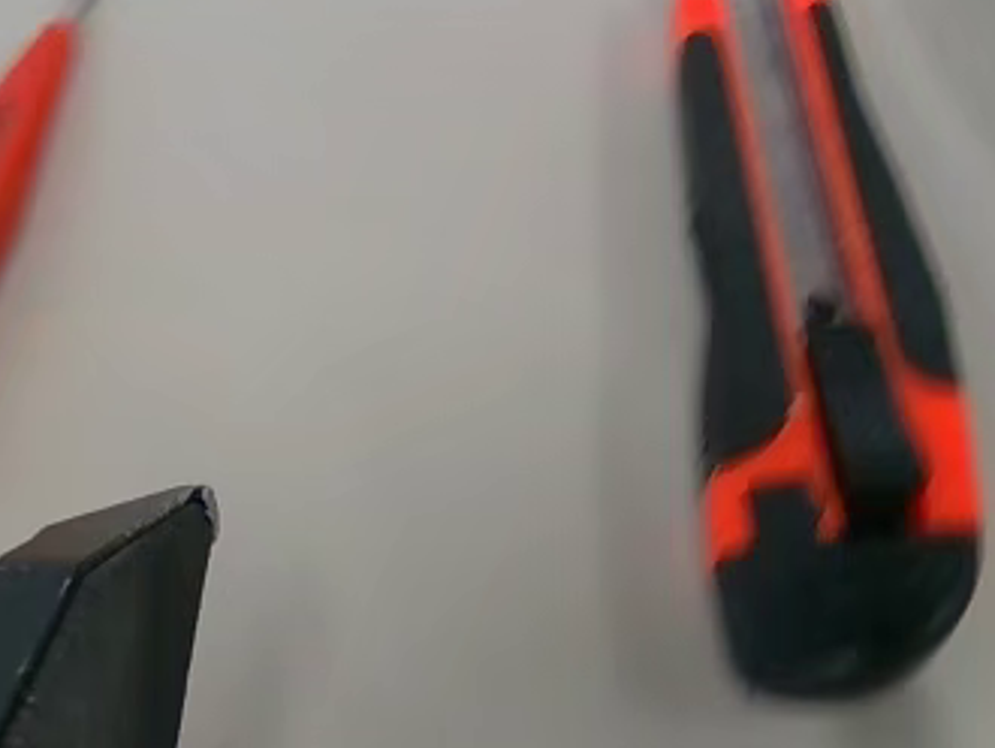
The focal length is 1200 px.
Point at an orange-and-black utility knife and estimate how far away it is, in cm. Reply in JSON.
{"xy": [842, 496], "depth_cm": 15.4}
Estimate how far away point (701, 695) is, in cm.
15.7
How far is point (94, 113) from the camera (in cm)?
21.3
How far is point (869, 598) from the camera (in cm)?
14.9
